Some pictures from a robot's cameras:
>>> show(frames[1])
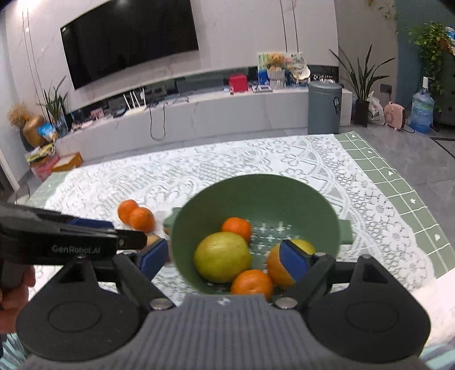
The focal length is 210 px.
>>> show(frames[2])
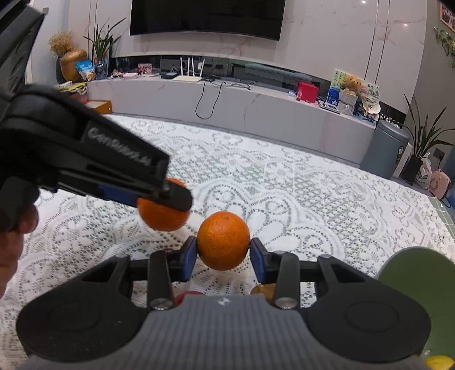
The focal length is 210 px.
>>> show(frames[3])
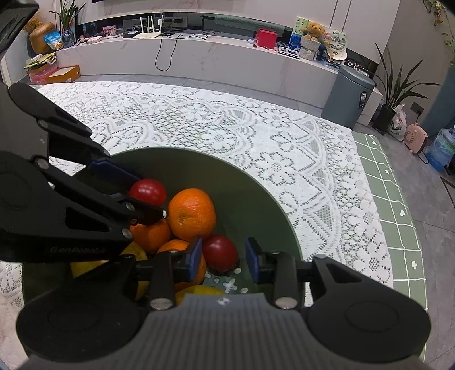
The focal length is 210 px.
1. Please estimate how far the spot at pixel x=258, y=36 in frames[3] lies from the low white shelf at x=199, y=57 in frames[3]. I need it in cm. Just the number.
43.3
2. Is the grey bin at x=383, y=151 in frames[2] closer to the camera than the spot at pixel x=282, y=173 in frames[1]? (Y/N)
N
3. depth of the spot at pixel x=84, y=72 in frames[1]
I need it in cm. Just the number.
136.3
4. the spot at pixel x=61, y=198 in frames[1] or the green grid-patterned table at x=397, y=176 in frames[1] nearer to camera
green grid-patterned table at x=397, y=176 in frames[1]
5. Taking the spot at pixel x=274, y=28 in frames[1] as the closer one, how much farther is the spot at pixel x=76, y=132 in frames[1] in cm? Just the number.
28.0
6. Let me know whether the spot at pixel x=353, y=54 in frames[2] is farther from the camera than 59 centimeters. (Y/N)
Y
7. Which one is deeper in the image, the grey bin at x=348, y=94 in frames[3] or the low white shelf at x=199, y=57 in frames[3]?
low white shelf
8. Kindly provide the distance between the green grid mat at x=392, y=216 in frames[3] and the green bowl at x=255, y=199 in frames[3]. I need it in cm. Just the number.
27.0
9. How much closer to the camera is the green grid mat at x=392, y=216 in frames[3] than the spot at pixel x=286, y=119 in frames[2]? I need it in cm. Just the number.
105.8
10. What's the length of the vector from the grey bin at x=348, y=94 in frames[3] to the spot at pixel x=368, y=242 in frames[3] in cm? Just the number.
115.3
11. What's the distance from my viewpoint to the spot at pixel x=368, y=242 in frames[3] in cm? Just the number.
22.6
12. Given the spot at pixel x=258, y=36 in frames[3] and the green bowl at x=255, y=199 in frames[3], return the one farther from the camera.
spot at pixel x=258, y=36 in frames[3]
